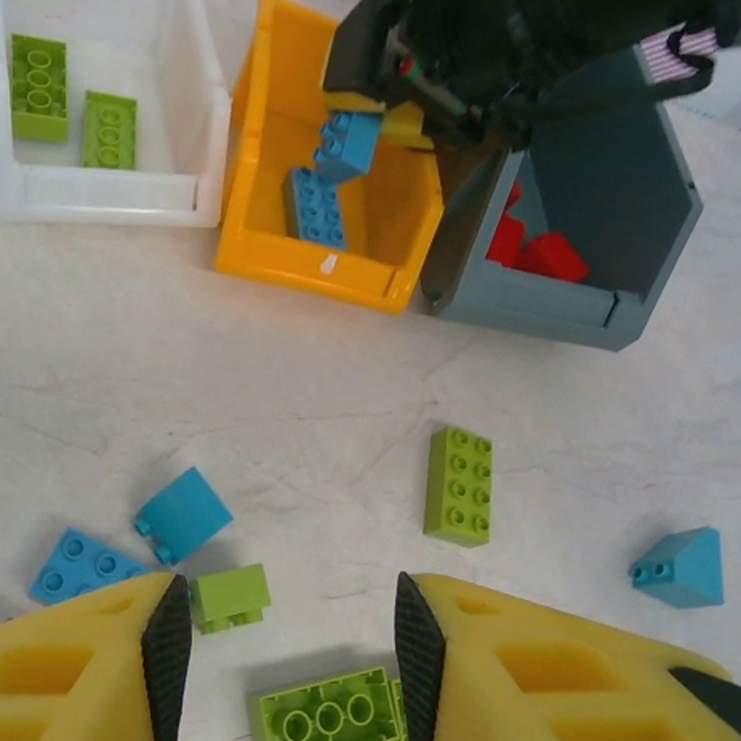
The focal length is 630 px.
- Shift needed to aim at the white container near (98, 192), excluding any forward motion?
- Pointing the fingers straight at the white container near (98, 192) calls for a shift of 10.2 cm left and 1.0 cm up.
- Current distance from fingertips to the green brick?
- Distance from the fingertips to the green brick: 28.4 cm.
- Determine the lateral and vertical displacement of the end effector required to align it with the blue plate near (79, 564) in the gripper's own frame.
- Aligning the claw with the blue plate near (79, 564) in gripper coordinates takes 9.2 cm left and 12.3 cm down.
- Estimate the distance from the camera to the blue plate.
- The depth of the blue plate is 27.3 cm.
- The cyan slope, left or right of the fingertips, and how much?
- For the fingers to line up with the cyan slope, the hand should shift 23.7 cm right.
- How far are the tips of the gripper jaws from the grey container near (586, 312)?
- From the end effector fingertips to the grey container near (586, 312) it is 38.2 cm.
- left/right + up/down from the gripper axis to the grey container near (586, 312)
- To line the gripper up with the grey container near (586, 312) in its own frame, it should move 19.7 cm right and 7.4 cm down.
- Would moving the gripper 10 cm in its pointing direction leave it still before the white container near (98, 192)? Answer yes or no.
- yes
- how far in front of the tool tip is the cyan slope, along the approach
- The cyan slope lies ahead of the gripper tips, along the gripper axis, by 21.8 cm.
